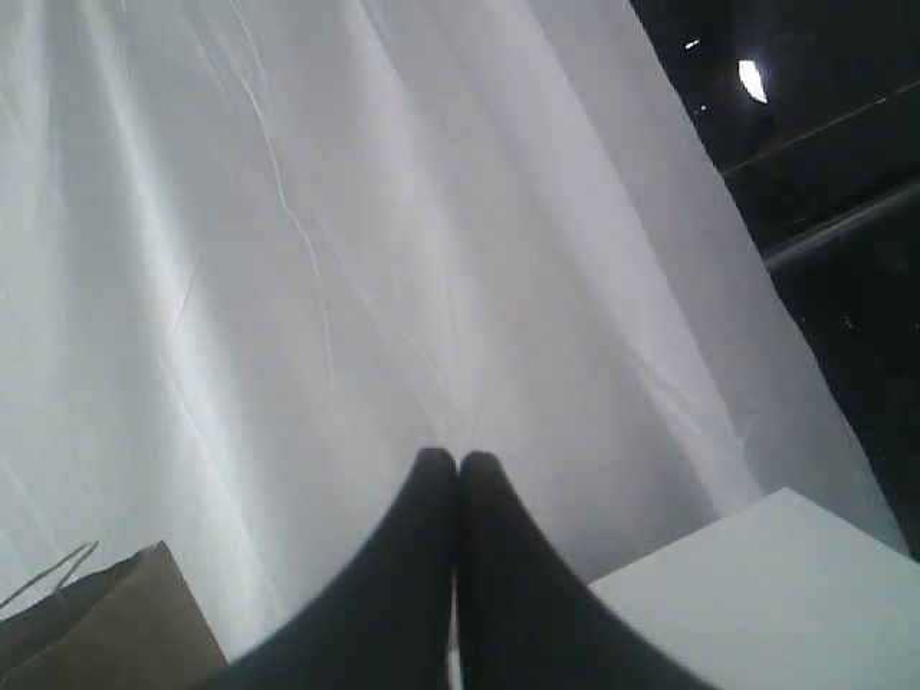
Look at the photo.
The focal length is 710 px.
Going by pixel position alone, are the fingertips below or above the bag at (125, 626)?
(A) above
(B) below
(A) above
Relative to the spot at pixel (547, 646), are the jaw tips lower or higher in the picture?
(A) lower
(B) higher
(B) higher
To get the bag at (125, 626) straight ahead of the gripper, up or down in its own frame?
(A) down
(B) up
(A) down
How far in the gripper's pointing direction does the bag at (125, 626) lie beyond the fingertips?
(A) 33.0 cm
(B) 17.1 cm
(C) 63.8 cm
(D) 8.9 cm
(B) 17.1 cm
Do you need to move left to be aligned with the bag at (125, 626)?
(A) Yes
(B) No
(A) Yes
